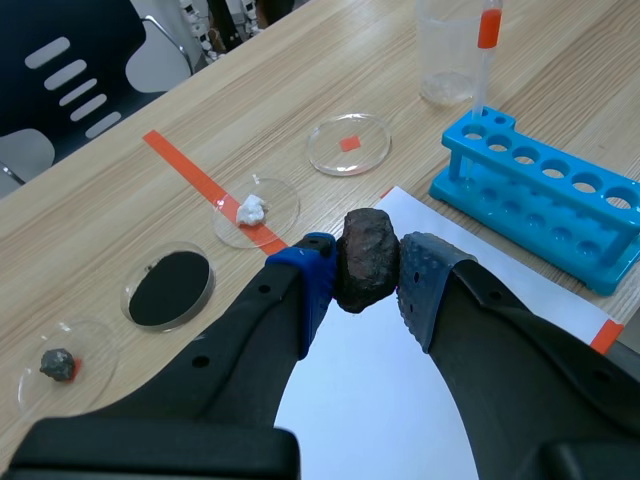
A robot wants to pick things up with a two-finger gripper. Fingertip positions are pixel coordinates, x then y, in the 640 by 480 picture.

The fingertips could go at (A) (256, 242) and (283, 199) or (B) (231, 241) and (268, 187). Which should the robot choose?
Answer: B

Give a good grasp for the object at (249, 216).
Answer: [[237, 235], [267, 194]]

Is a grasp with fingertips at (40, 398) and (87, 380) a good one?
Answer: No

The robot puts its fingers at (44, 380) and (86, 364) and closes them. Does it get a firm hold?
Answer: Yes

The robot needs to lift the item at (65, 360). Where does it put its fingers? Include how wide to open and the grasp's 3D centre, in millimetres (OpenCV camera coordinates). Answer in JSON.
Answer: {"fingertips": [[43, 377], [87, 359]], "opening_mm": 40, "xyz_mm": [-219, 103, 331]}

